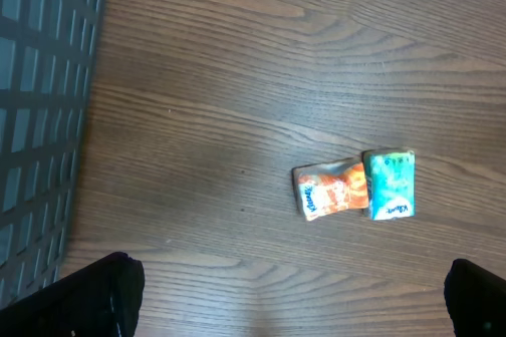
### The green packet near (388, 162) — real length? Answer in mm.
76mm.

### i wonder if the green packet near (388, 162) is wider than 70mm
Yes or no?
No.

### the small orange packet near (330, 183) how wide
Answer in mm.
75mm.

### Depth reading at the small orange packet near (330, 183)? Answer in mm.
341mm.

